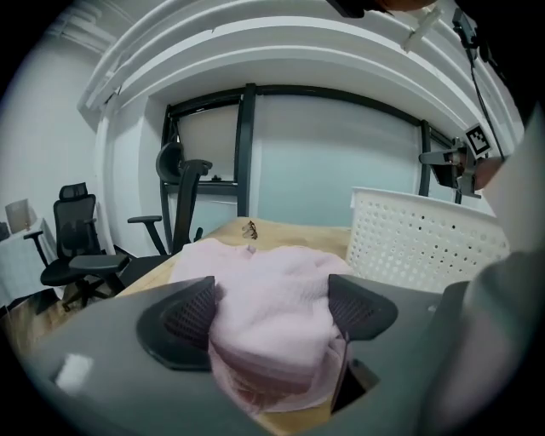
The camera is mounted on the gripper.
From the viewpoint of this photo, the surface at column 301, row 137 is 951 millimeters away.
In this image, the depth of the surface at column 157, row 208 is roughly 1130 millimeters.
Subtracting the depth of the surface at column 182, row 181 from that of the surface at column 355, row 175 gives 638 millimeters.
The surface at column 257, row 226 is at a depth of 628 millimeters.
